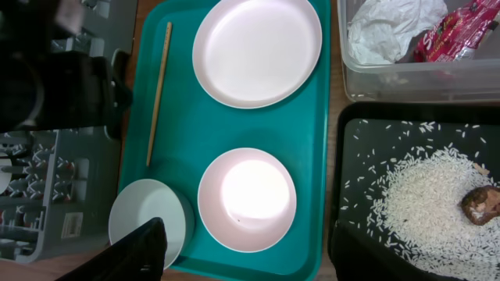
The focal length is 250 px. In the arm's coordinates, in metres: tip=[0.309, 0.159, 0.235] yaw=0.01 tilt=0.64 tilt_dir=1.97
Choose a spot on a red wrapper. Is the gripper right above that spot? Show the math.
Red wrapper: pixel (461, 35)
Going straight down, the gripper lands at: (299, 195)
Offset right in the image ≈ 0.186 m
Offset up in the image ≈ 0.179 m
Image right, in the arm's axes = (cos(yaw), sin(yaw)) = (cos(0.01), sin(0.01)) = (1.000, 0.010)
Image up, in the arm's axes = (-sin(yaw), cos(yaw)) = (-0.010, 1.000)
Move = offset right × image right + offset up × image up = 0.186 × (1.000, 0.010) + 0.179 × (-0.010, 1.000) = (0.184, 0.181) m
Target = tip + move = (0.309, 0.159) + (0.184, 0.181) = (0.493, 0.340) m
Length of the move = √(0.184² + 0.181²) = 0.258 m
Lined up (within 0.02 m)? 0.258 ≥ 0.02, so no
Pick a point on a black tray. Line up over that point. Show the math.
Black tray: pixel (359, 133)
Going straight down, the gripper lands at: (299, 195)
Offset right in the image ≈ 0.076 m
Offset up in the image ≈ 0.076 m
Image right, in the arm's axes = (cos(yaw), sin(yaw)) = (cos(0.01), sin(0.01)) = (1.000, 0.010)
Image up, in the arm's axes = (-sin(yaw), cos(yaw)) = (-0.010, 1.000)
Move = offset right × image right + offset up × image up = 0.076 × (1.000, 0.010) + 0.076 × (-0.010, 1.000) = (0.075, 0.077) m
Target = tip + move = (0.309, 0.159) + (0.075, 0.077) = (0.384, 0.236) m
Length of the move = √(0.075² + 0.077²) = 0.107 m
Lined up before moving (within 0.02 m)? 0.107 ≥ 0.02, so no
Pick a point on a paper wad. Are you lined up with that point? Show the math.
Paper wad: pixel (391, 32)
Going straight down, the gripper lands at: (299, 195)
Offset right in the image ≈ 0.110 m
Offset up in the image ≈ 0.182 m
Image right, in the arm's axes = (cos(yaw), sin(yaw)) = (cos(0.01), sin(0.01)) = (1.000, 0.010)
Image up, in the arm's axes = (-sin(yaw), cos(yaw)) = (-0.010, 1.000)
Move = offset right × image right + offset up × image up = 0.110 × (1.000, 0.010) + 0.182 × (-0.010, 1.000) = (0.108, 0.183) m
Target = tip + move = (0.309, 0.159) + (0.108, 0.183) = (0.417, 0.342) m
Length of the move = √(0.108² + 0.183²) = 0.212 m
Lined up (within 0.02 m)? 0.212 ≥ 0.02, so no
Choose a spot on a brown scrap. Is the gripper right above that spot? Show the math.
Brown scrap: pixel (480, 204)
Going straight down, the gripper lands at: (299, 195)
Offset right in the image ≈ 0.180 m
Offset up in the image ≈ -0.006 m
Image right, in the arm's axes = (cos(yaw), sin(yaw)) = (cos(0.01), sin(0.01)) = (1.000, 0.010)
Image up, in the arm's axes = (-sin(yaw), cos(yaw)) = (-0.010, 1.000)
Move = offset right × image right + offset up × image up = 0.180 × (1.000, 0.010) + (-0.006) × (-0.010, 1.000) = (0.180, -0.004) m
Target = tip + move = (0.309, 0.159) + (0.180, -0.004) = (0.489, 0.155) m
Length of the move = √(0.180² + (-0.004)²) = 0.180 m
Lined up (within 0.02 m)? 0.180 ≥ 0.02, so no
